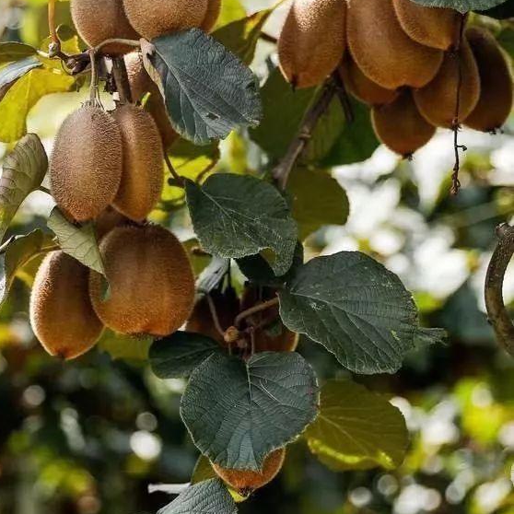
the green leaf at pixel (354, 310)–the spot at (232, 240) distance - 3 in
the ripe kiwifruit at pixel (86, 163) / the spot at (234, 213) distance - 4 in
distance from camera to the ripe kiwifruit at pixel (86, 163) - 43 in
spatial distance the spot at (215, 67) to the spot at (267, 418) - 7 in
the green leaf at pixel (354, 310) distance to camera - 44 in
